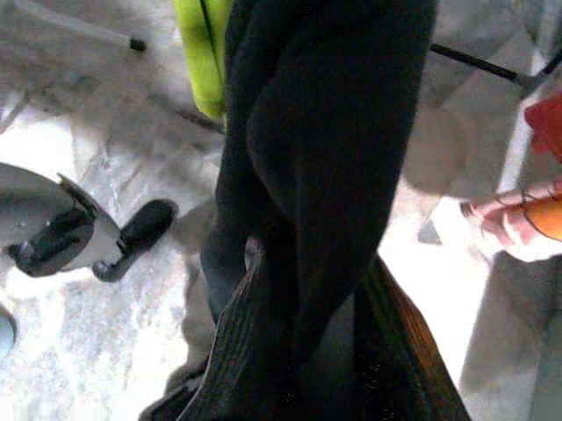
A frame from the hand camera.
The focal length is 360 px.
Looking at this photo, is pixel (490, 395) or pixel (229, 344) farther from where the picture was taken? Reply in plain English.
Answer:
Pixel (490, 395) is deeper.
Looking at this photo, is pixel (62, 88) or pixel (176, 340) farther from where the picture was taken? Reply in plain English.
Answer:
Pixel (62, 88) is deeper.
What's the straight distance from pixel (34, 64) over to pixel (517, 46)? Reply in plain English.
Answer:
That's roughly 106.4 cm.
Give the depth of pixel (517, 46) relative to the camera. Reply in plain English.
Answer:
Its depth is about 79.9 cm.
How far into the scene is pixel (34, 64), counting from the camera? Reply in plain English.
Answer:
Approximately 77.2 cm.
